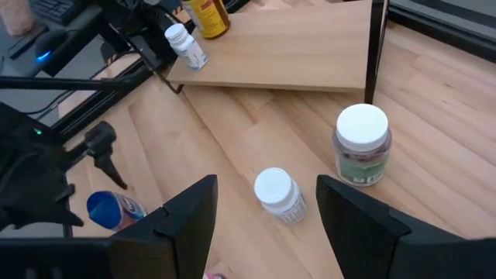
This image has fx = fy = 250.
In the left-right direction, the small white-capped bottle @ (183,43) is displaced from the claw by 5.0 in left.
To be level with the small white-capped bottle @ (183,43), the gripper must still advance 15.9 in.
